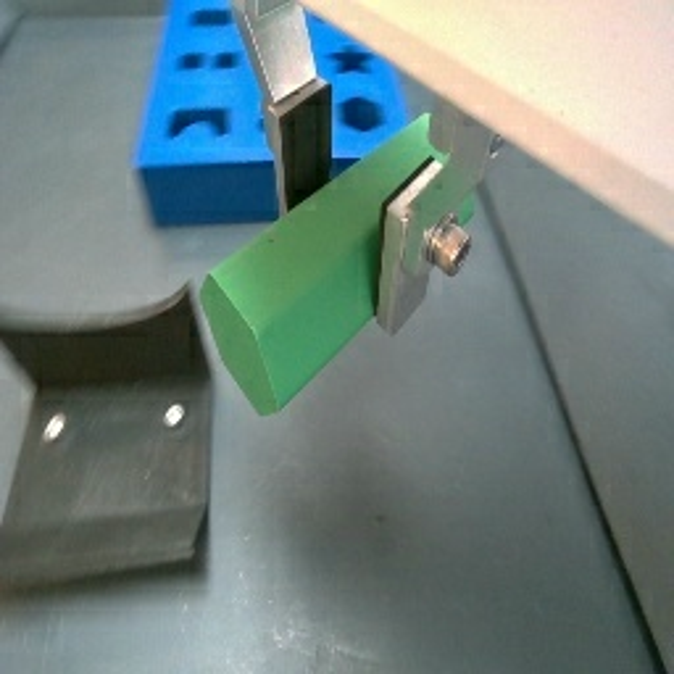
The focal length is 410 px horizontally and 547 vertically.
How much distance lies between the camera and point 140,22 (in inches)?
20.30

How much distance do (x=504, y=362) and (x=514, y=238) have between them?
9.4 cm

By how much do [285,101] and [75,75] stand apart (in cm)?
46.1

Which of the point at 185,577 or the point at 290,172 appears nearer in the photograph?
the point at 290,172

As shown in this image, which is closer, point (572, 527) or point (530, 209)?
point (572, 527)

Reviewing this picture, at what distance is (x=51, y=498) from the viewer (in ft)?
0.809

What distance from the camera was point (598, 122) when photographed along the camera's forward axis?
0.054 meters

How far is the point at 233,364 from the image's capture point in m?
0.129

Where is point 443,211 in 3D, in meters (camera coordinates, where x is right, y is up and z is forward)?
(0.030, 0.025, 0.108)

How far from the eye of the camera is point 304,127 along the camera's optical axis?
132 mm

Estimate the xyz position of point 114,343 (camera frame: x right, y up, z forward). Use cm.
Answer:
(-13.4, -0.3, 25.5)

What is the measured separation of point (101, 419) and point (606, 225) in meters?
0.370

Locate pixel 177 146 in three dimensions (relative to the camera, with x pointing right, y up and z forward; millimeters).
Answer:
(-123, 117, 333)

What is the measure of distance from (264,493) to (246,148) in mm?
205

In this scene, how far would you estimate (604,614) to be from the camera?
237 millimetres

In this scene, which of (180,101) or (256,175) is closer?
(256,175)

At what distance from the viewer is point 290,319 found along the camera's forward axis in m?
0.111

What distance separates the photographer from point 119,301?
0.323 meters

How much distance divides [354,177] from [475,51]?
0.075 meters

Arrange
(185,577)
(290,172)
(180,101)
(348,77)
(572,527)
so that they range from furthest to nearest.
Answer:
(348,77) → (180,101) → (572,527) → (185,577) → (290,172)

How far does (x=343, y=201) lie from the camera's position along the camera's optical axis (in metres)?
0.129

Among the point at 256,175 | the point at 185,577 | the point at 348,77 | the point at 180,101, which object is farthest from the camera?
the point at 348,77

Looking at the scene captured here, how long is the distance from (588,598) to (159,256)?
14.03 inches
